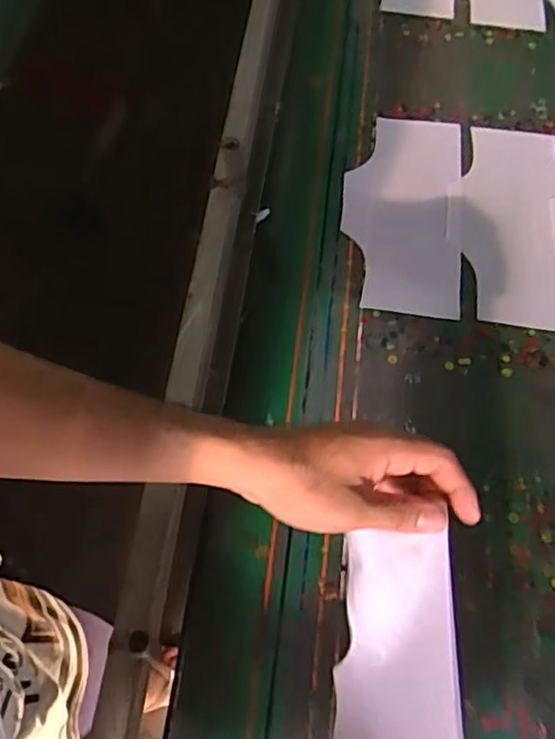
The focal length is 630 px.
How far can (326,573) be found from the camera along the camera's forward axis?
0.534 meters

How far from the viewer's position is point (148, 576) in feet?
1.692

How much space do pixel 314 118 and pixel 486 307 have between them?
35.4 centimetres

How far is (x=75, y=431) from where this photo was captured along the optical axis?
0.376 metres

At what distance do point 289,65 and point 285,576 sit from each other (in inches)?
27.53

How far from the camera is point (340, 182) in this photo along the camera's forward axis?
763 mm

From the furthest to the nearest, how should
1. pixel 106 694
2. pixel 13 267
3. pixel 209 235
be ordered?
pixel 13 267, pixel 209 235, pixel 106 694

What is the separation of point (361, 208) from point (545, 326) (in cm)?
24.3

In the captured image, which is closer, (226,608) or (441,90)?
(226,608)

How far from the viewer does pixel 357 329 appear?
65.8cm

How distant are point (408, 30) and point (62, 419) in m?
0.821

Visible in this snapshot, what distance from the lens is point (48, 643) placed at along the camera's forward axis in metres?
0.548

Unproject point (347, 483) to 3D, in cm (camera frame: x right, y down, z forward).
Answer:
(4.1, 6.7, 37.2)

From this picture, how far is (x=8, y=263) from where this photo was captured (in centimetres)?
175.3

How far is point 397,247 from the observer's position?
710 millimetres

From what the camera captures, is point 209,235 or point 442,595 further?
point 209,235

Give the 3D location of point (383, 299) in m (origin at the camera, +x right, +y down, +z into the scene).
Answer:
(0.112, -0.074, 0.673)

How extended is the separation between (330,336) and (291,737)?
1.204ft

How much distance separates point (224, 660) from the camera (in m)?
0.510

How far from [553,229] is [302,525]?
538 millimetres

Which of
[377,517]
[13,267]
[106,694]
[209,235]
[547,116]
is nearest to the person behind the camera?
[377,517]

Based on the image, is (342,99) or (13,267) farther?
(13,267)

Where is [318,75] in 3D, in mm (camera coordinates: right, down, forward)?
(55, -397, 878)
